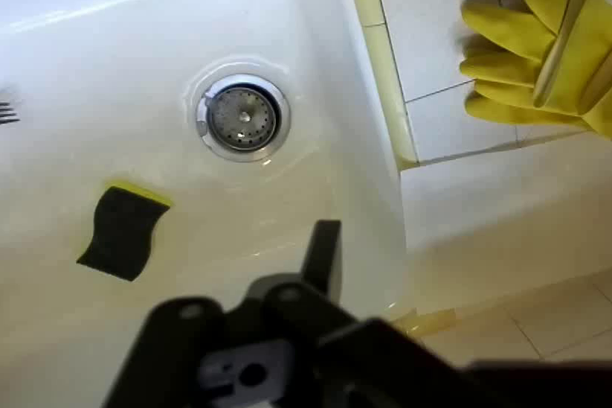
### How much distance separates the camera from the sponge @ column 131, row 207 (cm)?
65.3 cm.

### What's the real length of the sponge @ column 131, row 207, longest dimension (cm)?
It comes to about 11.6 cm.

